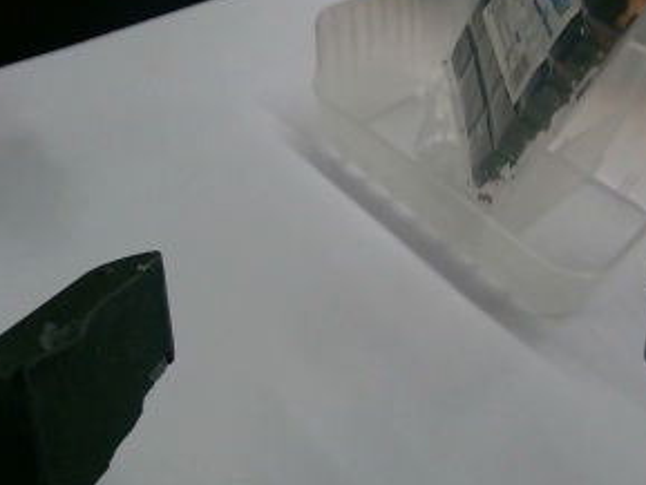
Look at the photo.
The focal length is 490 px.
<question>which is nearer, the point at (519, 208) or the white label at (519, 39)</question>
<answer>white label at (519, 39)</answer>
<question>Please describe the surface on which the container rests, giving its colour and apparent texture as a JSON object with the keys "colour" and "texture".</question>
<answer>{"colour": "white", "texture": "smooth"}</answer>
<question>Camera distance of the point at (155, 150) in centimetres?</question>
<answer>37.3</answer>
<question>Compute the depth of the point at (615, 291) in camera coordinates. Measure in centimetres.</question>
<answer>26.9</answer>
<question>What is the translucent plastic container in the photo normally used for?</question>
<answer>It is normally used for holding or storing items.</answer>
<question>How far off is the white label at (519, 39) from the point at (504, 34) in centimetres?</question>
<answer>2.2</answer>
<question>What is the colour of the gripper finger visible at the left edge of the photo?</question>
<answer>The gripper finger is a very dark green, close to black.</answer>
